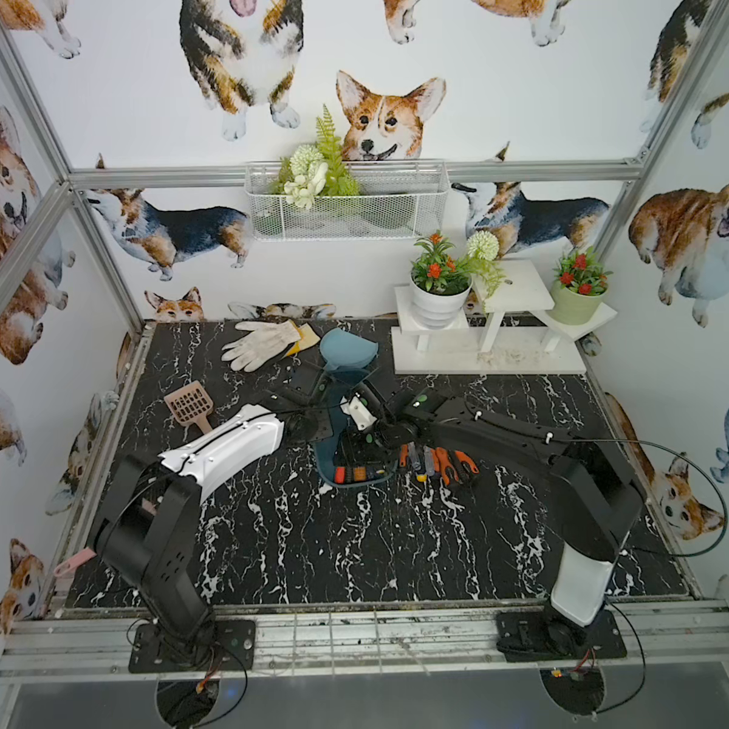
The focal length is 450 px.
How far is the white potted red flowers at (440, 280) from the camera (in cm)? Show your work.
Endpoints: (440, 233), (440, 328)
Actual span ≈ 20.3 cm
Apparent span = 328 - 233 = 95 px
Depth = focal length × actual span / apparent span = 450 × 20.3 / 95 = 96.2 cm
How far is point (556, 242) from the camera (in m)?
1.107
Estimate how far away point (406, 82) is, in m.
0.843
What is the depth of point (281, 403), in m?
0.663
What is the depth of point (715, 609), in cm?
79.7
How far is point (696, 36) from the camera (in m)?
0.788
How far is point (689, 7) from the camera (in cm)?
75.8
